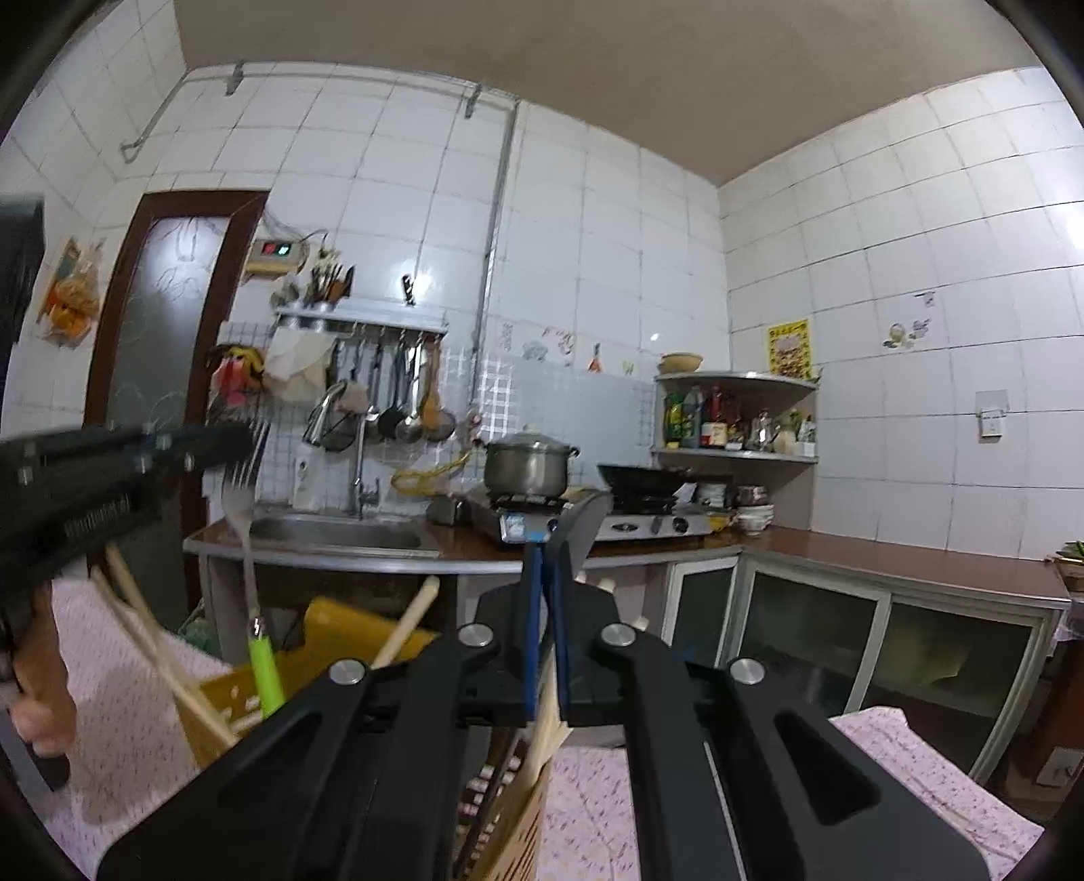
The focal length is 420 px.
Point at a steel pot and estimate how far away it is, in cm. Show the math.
Location: (525, 463)
Opposite edges: (486, 463), (567, 465)
Size in pixels = √((567 − 486)² + (465 − 463)²) = 81 px
Real size ≈ 22.6 cm
Depth = focal length × real size ÷ size in pixels = 420 × 22.6 ÷ 81 = 117.2 cm
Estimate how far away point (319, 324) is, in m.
1.142
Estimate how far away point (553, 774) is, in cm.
24.3
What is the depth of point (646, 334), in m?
1.788
